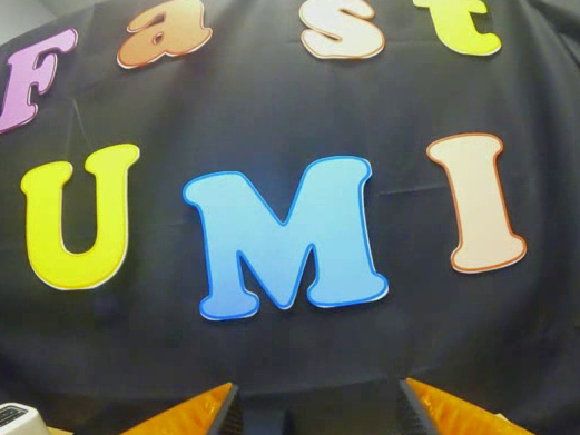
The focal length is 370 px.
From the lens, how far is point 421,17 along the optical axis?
0.669 metres

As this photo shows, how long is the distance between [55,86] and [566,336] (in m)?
1.334

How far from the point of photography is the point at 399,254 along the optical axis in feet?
1.964

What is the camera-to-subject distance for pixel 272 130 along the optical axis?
0.638 metres

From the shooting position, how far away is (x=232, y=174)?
0.631m

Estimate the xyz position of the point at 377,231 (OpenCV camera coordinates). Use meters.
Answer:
(0.153, 0.028, 0.606)

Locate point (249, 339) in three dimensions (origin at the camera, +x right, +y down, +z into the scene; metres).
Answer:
(-0.073, 0.245, 0.597)

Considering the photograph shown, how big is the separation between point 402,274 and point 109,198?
57.0 centimetres

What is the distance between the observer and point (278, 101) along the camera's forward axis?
2.120ft

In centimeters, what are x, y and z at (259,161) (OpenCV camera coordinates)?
(-5.4, -11.3, 63.1)

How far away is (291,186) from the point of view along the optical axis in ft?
2.043

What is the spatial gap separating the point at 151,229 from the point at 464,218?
574 mm

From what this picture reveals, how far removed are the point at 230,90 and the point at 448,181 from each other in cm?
45.7

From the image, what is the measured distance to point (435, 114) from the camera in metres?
0.626

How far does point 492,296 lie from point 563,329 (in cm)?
21.2

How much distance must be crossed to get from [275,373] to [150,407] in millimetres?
284

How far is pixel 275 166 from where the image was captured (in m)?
0.629

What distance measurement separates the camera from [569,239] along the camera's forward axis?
0.564 meters
